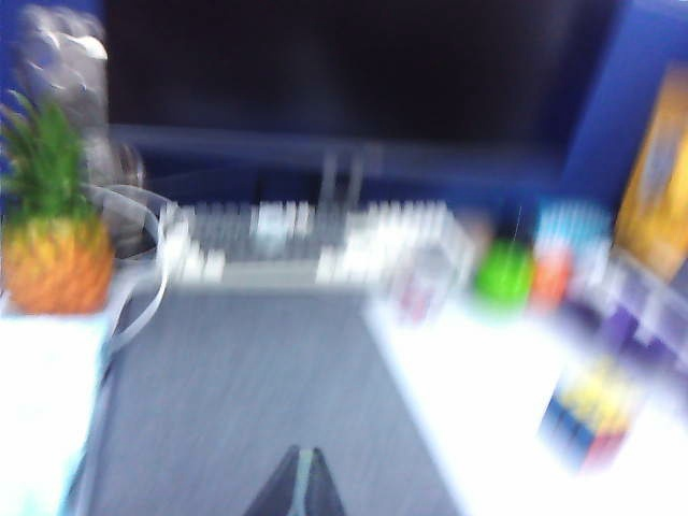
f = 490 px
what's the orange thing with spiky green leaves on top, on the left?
a pineapple, maybe a fake one

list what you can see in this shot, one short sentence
A blurry view of a pineapple, a dark screen, a white rack, a grey mat, a cable, a multicoloured cube and some green and orange items on a white surface.

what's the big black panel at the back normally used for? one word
Viewing

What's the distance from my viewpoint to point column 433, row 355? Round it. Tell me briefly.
About 58 centimetres.

